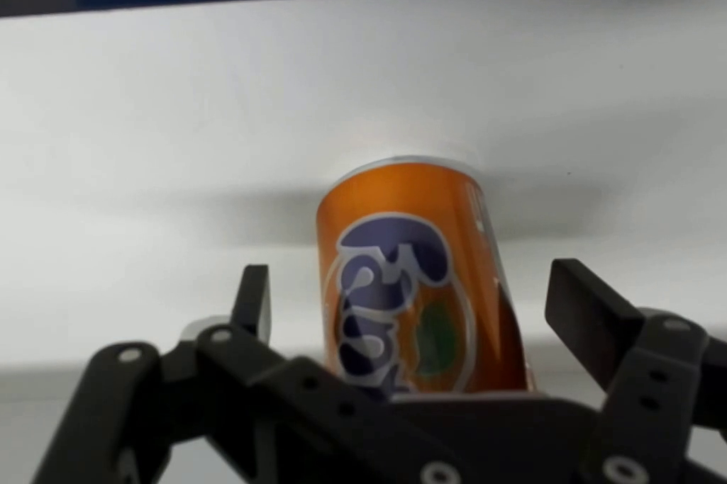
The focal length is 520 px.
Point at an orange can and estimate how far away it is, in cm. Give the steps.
Pixel: (398, 207)
Endpoints: (321, 285), (502, 271)
Span in the image = √((502 − 321)² + (285 − 271)²) = 182 px
Physical span ≈ 5.2 cm
Depth = focal length × physical span ÷ span in the image = 520 × 5.2 ÷ 182 = 14.9 cm
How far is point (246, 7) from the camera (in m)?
0.118
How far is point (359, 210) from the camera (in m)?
0.152
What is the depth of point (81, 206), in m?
0.175
